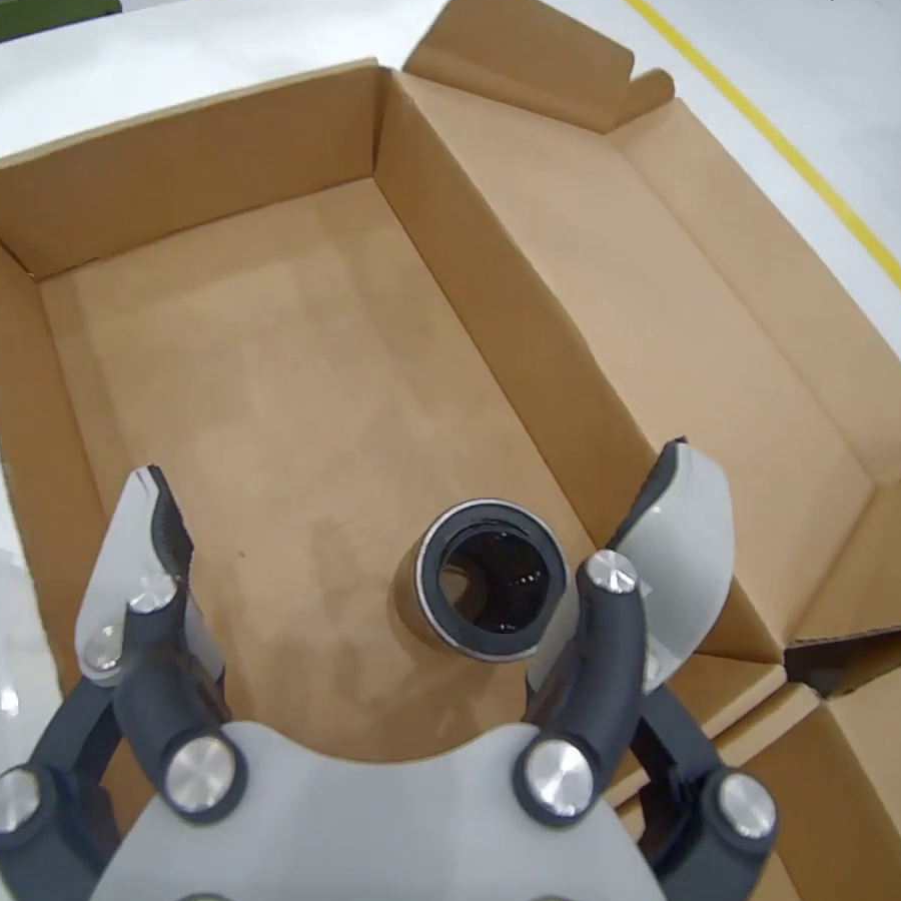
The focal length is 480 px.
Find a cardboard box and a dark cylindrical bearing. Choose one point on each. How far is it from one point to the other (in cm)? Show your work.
Cardboard box: at (353, 298), depth: about 26.4 cm
Dark cylindrical bearing: at (483, 581), depth: about 20.4 cm
Gap across the image: about 15.2 cm
Depth gap = 26.4 - 20.4 = 6.0 cm
Total distance = sqrt(gap across the image^2 + depth gap^2) = sqrt(15.2^2 + 6.0^2) = 16.3 cm
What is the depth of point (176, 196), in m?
0.249
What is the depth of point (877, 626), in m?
0.144
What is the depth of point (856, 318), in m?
0.297
